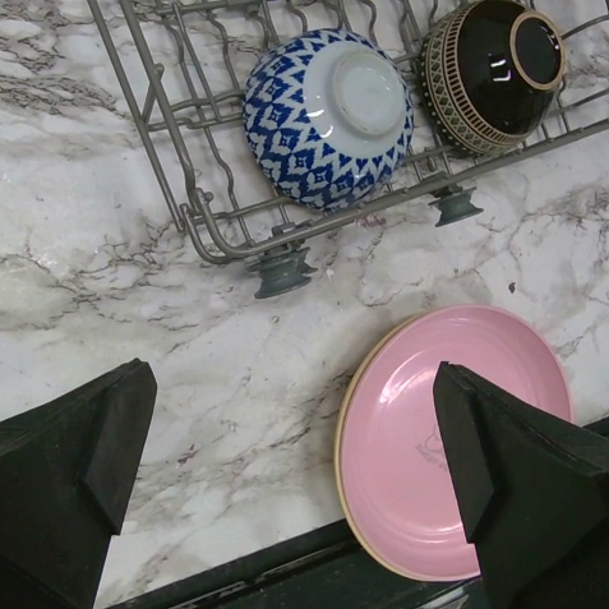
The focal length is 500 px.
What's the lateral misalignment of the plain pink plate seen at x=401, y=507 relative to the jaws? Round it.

3 inches to the right

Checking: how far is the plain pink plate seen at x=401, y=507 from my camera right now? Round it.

14 inches

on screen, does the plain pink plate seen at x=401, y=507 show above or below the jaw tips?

below

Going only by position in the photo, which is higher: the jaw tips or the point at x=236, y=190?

the point at x=236, y=190

